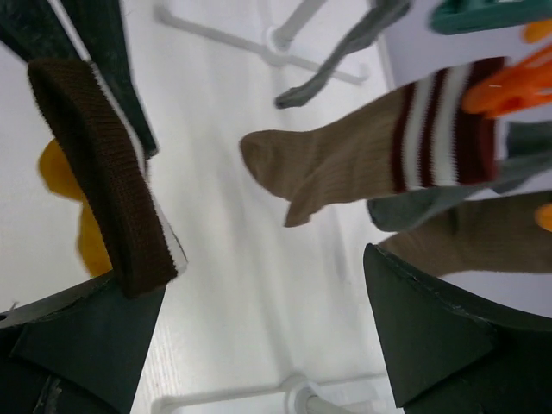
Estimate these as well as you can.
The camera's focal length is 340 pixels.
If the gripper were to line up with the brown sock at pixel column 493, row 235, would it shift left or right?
Right.
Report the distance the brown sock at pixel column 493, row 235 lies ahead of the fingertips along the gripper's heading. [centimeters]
10.8 cm.
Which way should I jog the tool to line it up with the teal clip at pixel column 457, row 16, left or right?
Right.
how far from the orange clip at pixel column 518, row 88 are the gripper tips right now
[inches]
5.2 in.
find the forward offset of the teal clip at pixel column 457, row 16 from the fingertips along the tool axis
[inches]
3.4 in.
